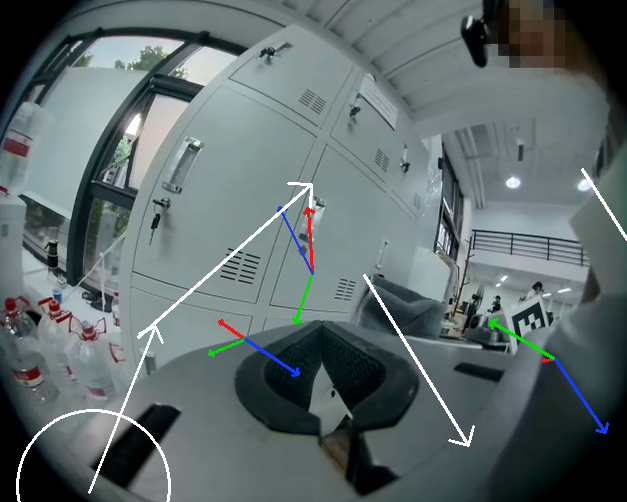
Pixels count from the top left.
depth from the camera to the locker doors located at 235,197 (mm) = 264
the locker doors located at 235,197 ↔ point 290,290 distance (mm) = 235
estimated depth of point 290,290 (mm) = 346
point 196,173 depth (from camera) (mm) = 220
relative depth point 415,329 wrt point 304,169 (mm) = -179
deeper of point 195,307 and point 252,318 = point 252,318
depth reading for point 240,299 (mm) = 294
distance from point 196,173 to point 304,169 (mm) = 225
